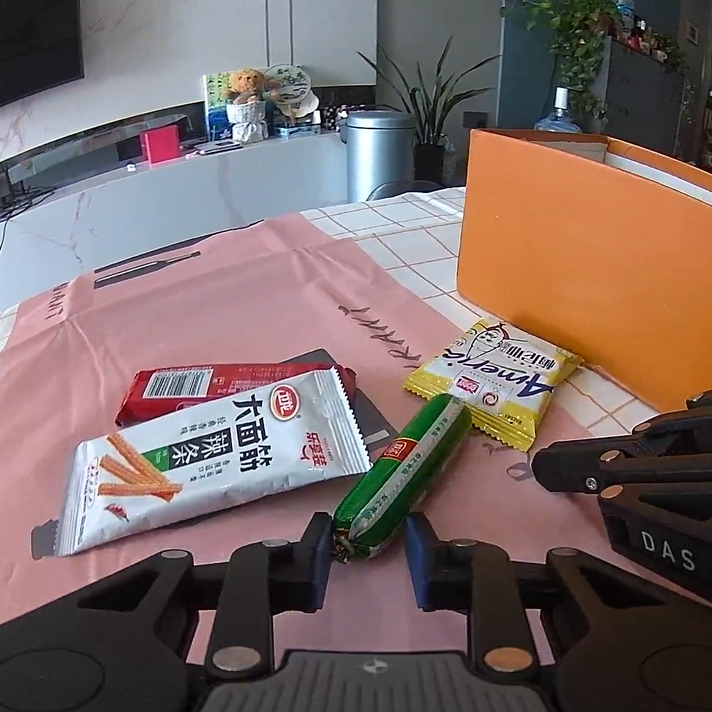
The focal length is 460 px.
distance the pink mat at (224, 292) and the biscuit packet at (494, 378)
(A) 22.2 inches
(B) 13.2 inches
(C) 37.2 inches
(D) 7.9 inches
(D)
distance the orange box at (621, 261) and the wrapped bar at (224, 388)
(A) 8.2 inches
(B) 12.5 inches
(A)
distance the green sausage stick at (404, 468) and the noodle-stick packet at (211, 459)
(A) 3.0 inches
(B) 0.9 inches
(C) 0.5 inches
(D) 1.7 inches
(A)
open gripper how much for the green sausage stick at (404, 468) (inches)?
0.8 inches
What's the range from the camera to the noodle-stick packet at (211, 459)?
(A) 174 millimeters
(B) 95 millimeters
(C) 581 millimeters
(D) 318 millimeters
(A)
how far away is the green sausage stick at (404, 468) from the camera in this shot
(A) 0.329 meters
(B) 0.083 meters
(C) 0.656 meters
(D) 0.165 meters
(D)
